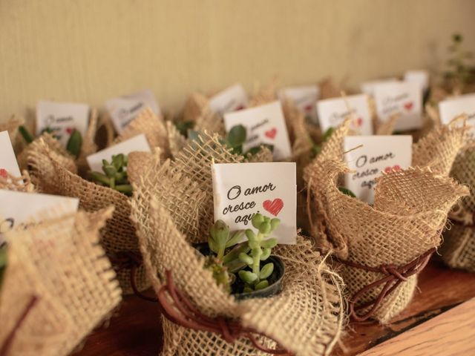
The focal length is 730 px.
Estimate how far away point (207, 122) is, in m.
0.598
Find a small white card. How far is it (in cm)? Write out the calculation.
Position in the image: (257, 196)
Opposite edges: (213, 180), (296, 209)
Apparent span = sqrt((296 - 213)^2 + (209 - 180)^2) = 88 px
True span ≈ 5.6 cm
Distance from the camera = focal length * true span / apparent span = 730 * 5.6 / 88 = 46.5 cm
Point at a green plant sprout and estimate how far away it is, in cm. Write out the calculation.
Position in the image: (258, 253)
Opposite edges: (251, 291), (265, 216)
Apparent span = sqrt((265 - 251)^2 + (291 - 216)^2) = 76 px
True span ≈ 4.5 cm
Distance from the camera = focal length * true span / apparent span = 730 * 4.5 / 76 = 43.2 cm
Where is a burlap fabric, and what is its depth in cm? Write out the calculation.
Position in the image: (388, 216)
Opposite edges: (342, 275), (452, 127)
Apparent span = sqrt((452 - 342)^2 + (275 - 127)^2) = 184 px
True span ≈ 12.1 cm
Distance from the camera = focal length * true span / apparent span = 730 * 12.1 / 184 = 48.0 cm
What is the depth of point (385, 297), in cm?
50.2
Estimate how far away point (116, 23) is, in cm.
60.7
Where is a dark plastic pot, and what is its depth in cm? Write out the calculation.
Position in the image: (240, 284)
Opposite edges: (193, 246), (281, 287)
Apparent span = sqrt((281 - 193)^2 + (287 - 246)^2) = 97 px
True span ≈ 5.9 cm
Distance from the camera = focal length * true span / apparent span = 730 * 5.9 / 97 = 44.4 cm
